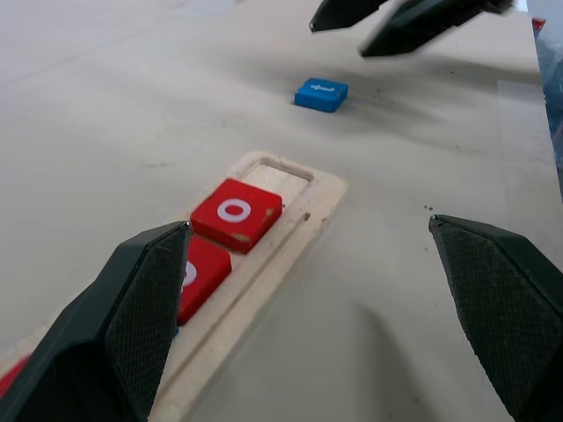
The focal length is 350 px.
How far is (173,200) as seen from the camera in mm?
174

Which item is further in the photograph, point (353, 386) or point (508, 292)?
point (353, 386)

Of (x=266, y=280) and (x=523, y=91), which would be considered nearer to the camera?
(x=266, y=280)

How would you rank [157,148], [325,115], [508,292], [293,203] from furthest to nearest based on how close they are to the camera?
[325,115] > [157,148] > [293,203] > [508,292]

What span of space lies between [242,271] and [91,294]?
78 millimetres

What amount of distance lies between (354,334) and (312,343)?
1.6cm

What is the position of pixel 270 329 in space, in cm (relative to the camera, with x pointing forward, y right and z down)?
(12.2, -0.4, 4.2)

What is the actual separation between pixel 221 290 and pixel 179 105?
16.6 centimetres

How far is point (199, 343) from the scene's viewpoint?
0.377ft

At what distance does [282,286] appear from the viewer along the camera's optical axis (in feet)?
0.45

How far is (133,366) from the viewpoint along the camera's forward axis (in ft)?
0.21

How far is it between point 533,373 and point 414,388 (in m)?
0.05

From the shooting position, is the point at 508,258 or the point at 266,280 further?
the point at 266,280

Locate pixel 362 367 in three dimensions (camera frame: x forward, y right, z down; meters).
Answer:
(0.113, 0.026, 0.051)

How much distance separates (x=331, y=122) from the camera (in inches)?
9.19

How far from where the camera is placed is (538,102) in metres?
0.26

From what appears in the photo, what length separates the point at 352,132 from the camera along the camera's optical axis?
0.735 feet

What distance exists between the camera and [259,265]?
5.55 inches

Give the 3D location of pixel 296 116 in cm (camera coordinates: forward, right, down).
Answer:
(23.9, 1.0, -6.6)

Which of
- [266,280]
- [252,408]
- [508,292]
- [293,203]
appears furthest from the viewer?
[293,203]

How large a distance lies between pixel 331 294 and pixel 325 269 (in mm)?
12

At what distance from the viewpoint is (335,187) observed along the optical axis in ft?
0.58

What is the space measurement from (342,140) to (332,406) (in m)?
0.16
